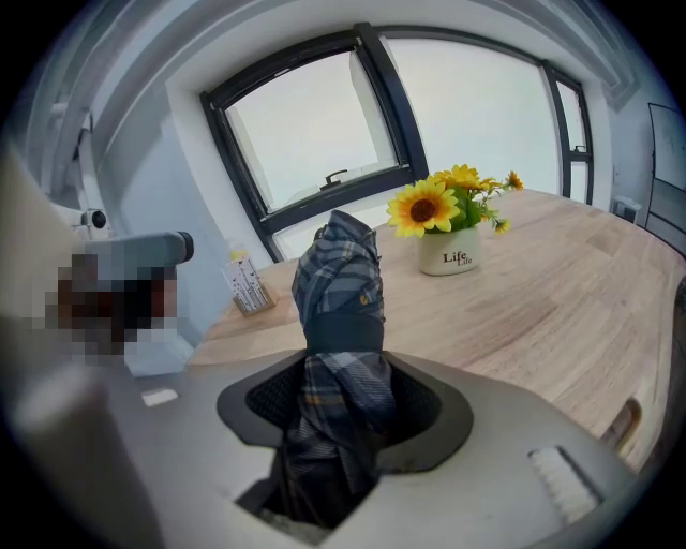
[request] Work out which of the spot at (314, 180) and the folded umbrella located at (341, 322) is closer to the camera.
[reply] the folded umbrella located at (341, 322)
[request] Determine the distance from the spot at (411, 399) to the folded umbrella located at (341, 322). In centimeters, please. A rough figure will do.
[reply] 6 cm
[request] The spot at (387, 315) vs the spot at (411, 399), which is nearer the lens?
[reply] the spot at (411, 399)
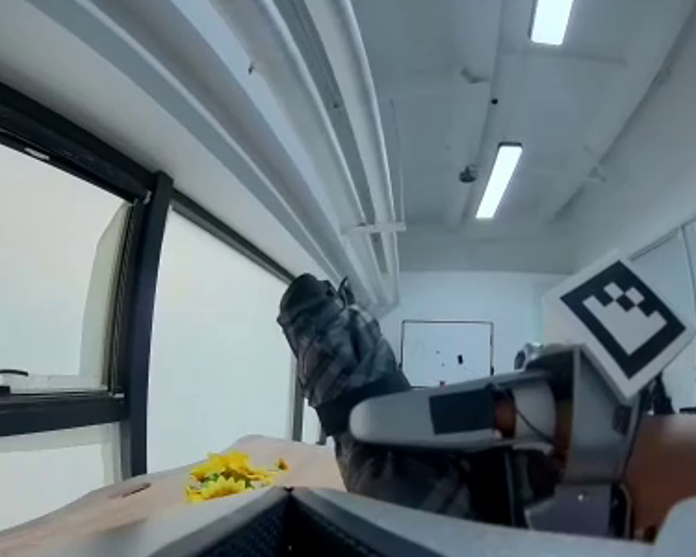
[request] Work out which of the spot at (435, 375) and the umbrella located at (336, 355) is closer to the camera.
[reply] the umbrella located at (336, 355)
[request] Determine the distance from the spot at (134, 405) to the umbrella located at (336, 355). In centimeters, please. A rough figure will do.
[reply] 92 cm
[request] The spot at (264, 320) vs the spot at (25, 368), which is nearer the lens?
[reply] the spot at (25, 368)
